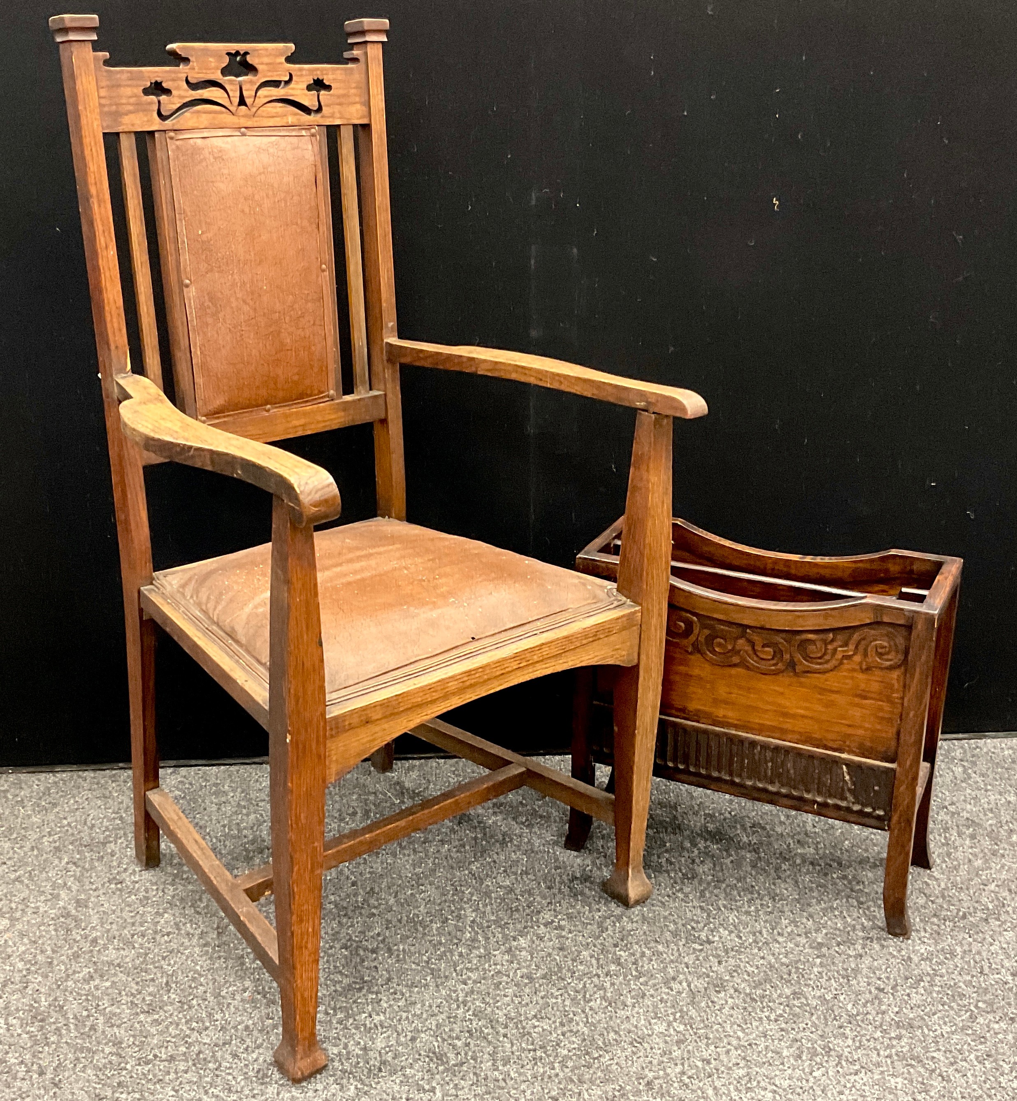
Tell me which of the fluted carved lower panel at (763, 770) and the chair front leg at (295, 784) sits nearer to the lens. the chair front leg
Distance, the fluted carved lower panel at (763, 770) to the curved arm support at (550, 375)? ~0.57 m
I'd like the real length of the high-backed chair, please. ~1.25 m
The padded seat cushion — real length? ~0.54 m
Does a 0.078 m opening suffice to grasp the chair front leg at (295, 784) across its width? yes
depth of the high-backed chair ~2.05 m
